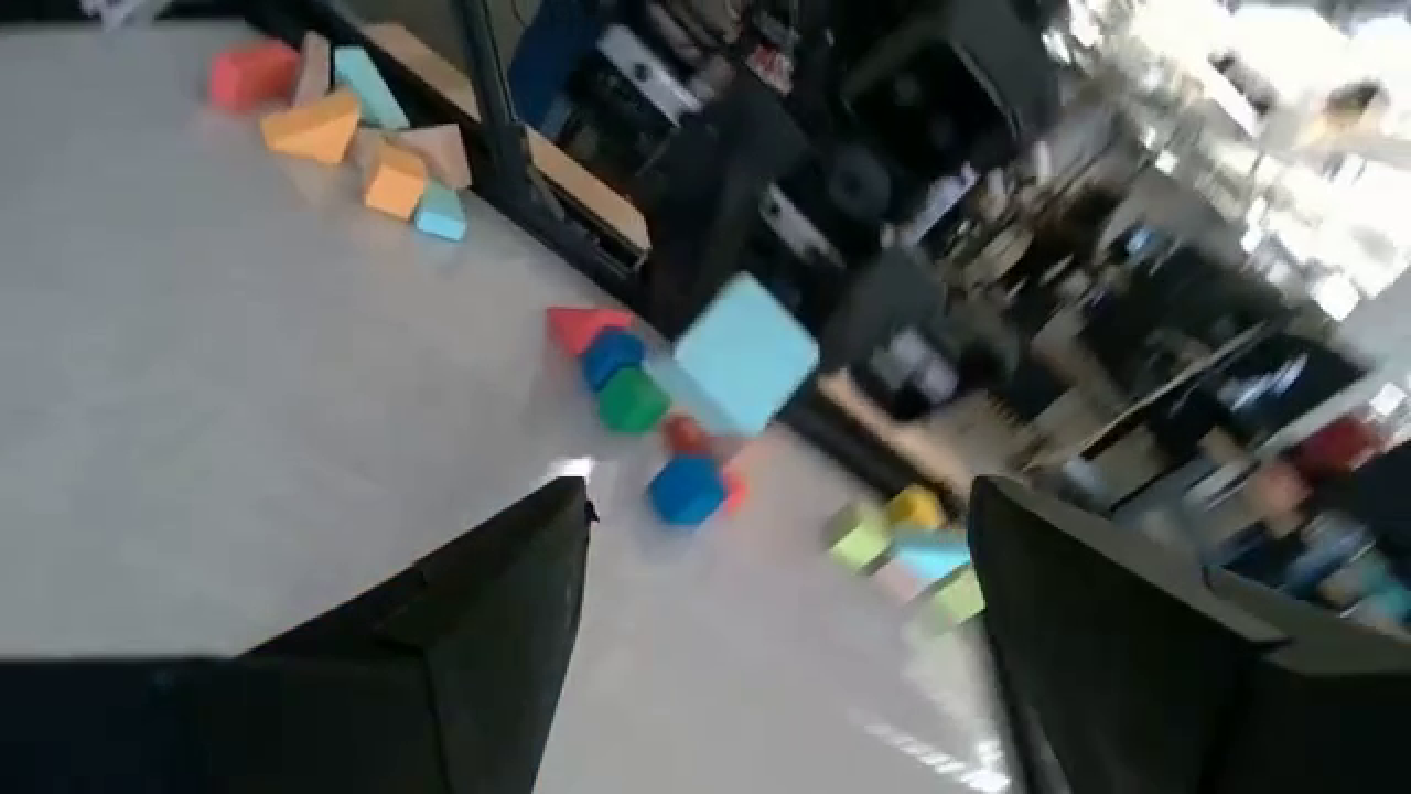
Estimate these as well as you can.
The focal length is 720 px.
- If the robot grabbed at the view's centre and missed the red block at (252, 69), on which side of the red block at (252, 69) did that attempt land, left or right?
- right
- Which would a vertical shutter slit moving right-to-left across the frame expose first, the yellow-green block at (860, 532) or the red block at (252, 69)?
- the yellow-green block
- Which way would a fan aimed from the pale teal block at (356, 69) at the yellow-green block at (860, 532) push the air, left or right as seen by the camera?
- right
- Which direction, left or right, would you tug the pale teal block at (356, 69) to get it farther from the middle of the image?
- left
